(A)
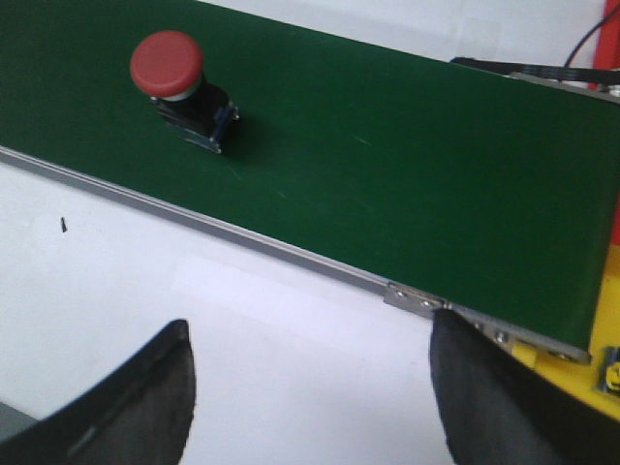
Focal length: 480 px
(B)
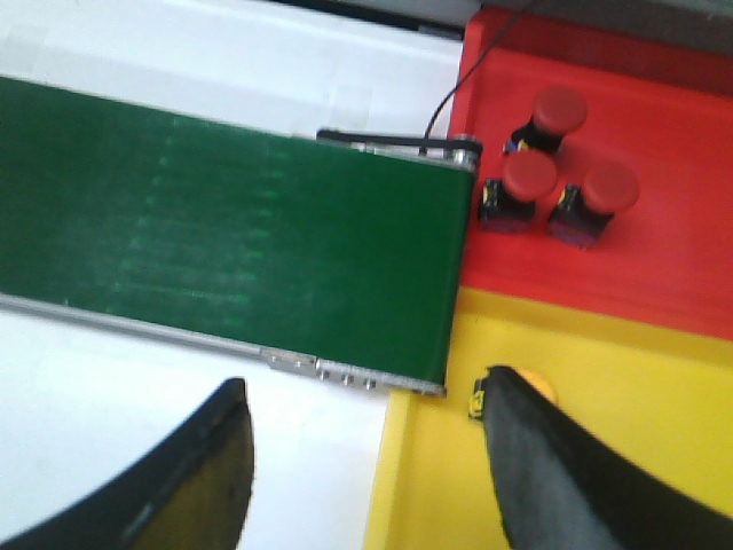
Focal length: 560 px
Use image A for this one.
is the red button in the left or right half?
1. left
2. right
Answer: 1. left
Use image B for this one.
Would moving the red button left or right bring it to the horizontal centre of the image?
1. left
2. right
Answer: 1. left
